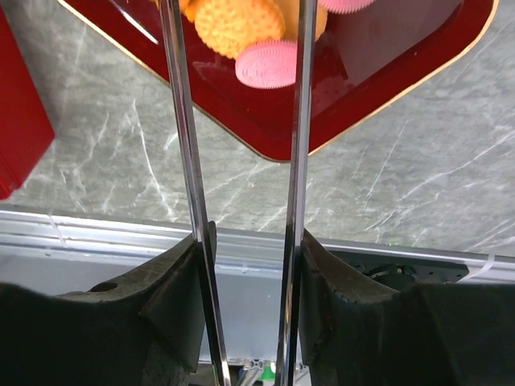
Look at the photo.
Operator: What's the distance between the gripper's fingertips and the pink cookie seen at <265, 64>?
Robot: roughly 10.0 centimetres
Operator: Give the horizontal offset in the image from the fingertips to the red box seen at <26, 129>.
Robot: left by 16.0 centimetres
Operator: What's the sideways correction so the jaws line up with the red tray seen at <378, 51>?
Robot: right by 7.8 centimetres
